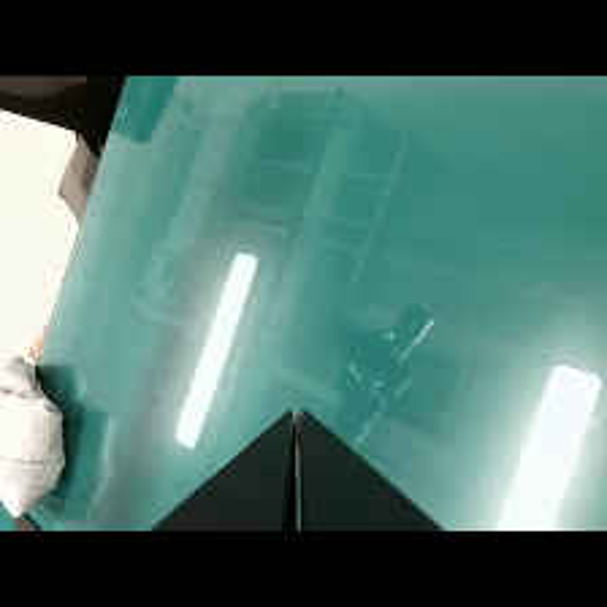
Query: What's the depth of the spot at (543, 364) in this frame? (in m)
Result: The depth is 0.421 m.
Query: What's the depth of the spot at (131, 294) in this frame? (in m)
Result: The depth is 0.785 m.
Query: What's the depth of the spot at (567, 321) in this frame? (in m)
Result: The depth is 0.415 m.
